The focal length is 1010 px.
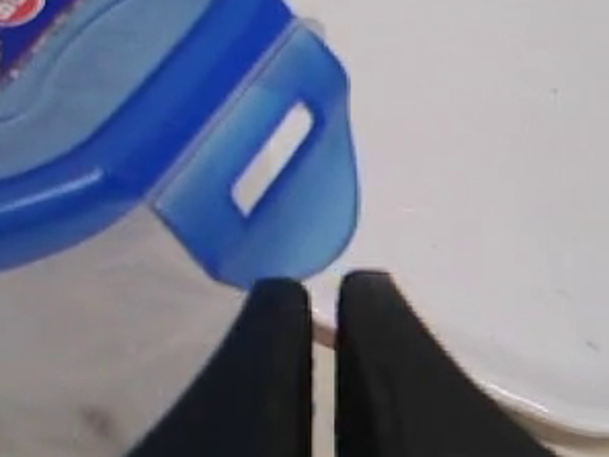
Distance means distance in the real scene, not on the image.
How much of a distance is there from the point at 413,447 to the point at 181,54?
0.067 metres

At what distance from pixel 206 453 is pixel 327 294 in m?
0.242

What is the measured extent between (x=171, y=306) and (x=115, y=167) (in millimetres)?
48

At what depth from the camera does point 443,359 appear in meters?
0.095

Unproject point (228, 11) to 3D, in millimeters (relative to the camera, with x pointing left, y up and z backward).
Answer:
(10, 29, -133)

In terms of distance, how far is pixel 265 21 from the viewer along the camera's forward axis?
0.133 m

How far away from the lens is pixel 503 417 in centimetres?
8.5

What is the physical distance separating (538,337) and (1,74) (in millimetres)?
223

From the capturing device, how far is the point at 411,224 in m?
0.336

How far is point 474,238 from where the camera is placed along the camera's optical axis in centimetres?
33.3

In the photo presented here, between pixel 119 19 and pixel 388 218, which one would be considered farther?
pixel 388 218

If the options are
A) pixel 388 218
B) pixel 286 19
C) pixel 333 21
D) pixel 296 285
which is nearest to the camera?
pixel 296 285

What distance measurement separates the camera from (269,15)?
5.25 inches

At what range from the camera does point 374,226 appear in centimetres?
33.6

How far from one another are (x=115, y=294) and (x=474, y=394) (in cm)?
7.7

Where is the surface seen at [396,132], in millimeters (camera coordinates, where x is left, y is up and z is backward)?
(-33, 34, -359)

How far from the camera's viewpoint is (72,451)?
0.623ft

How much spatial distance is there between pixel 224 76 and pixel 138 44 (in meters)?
0.013

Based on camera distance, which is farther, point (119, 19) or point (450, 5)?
point (450, 5)

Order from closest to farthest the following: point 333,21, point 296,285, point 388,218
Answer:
point 296,285, point 388,218, point 333,21

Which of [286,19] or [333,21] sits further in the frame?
[333,21]

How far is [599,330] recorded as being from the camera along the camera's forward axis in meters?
0.315

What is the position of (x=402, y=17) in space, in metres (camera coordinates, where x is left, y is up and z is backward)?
(-0.039, 0.083, -0.392)
